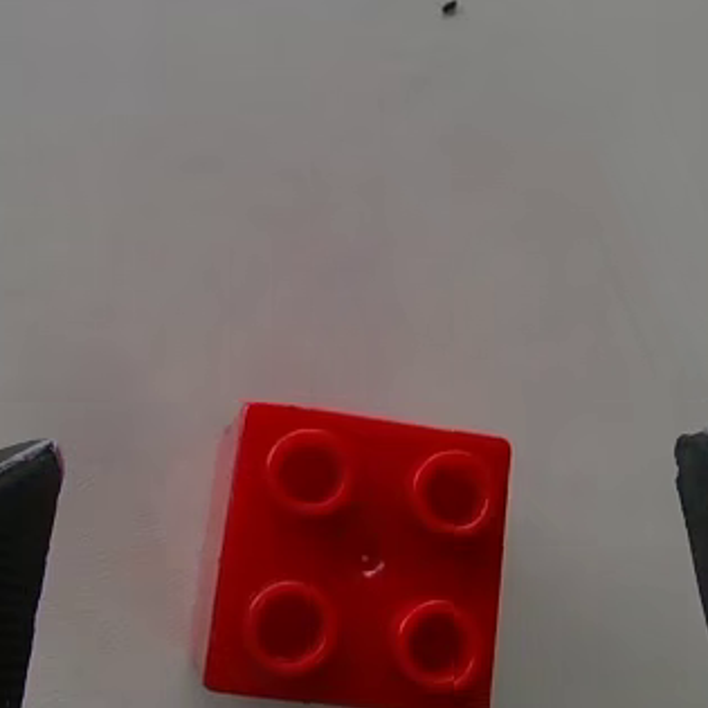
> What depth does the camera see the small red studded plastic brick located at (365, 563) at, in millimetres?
Roughly 104 mm.
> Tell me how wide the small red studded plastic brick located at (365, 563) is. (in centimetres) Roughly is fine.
About 3 cm across.
